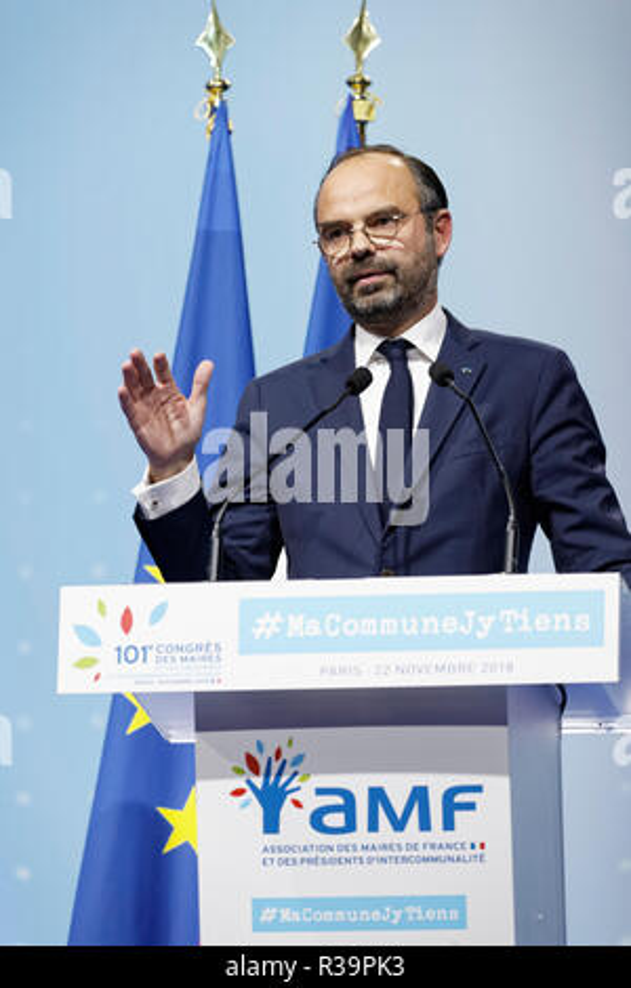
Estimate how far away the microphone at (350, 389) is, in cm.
448.5
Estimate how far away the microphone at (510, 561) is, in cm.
434.4
